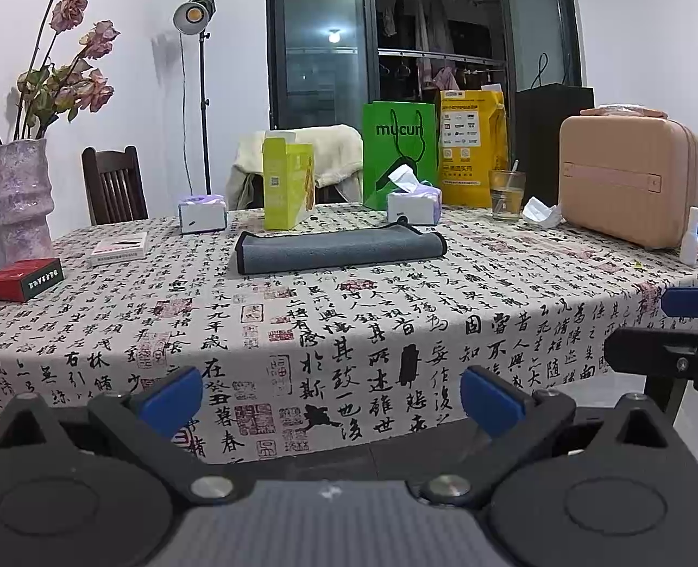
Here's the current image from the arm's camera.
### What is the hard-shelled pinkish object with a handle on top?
A small suitcase

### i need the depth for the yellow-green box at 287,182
about 76.1 cm

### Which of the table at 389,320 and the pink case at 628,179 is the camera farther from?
the pink case

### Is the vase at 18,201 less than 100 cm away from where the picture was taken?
yes

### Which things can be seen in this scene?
Table, folded grey cloth, tissue packs, bags, boxes, pink case, glass, vase of flowers, chairs, lamp, gripper

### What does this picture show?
A robot gripper faces a table draped in a calligraphy-print cloth, with assorted household items on top and a window behind.

